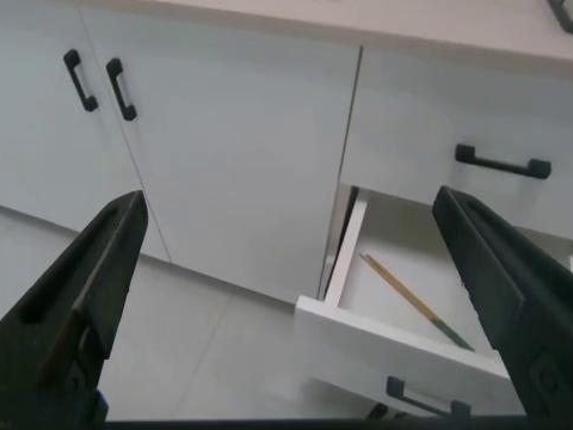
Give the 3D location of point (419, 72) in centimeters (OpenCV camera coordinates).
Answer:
(14.6, -15.8, 44.1)

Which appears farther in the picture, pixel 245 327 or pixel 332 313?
pixel 245 327

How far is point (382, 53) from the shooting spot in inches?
17.14

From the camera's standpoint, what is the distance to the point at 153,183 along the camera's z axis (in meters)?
0.74

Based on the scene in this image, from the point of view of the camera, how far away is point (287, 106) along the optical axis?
1.725ft

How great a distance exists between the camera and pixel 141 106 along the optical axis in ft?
1.97

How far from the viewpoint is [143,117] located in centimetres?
61.6

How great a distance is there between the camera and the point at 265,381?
36.42 inches

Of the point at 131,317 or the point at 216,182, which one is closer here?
the point at 216,182

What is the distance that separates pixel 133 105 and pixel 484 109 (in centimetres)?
48.7

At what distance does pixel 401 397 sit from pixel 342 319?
16.3 centimetres

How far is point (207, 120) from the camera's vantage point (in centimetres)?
58.0

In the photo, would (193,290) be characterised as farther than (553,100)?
Yes

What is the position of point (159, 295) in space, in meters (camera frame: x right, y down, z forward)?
(-0.346, 0.217, 1.036)

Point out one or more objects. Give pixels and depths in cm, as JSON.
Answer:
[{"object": "black handle", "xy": [501, 161], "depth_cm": 50.1}, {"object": "drawer", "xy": [331, 317], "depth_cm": 48.4}]

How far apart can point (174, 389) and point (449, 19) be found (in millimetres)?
899

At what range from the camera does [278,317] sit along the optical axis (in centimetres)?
101.8

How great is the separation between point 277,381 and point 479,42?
797 mm
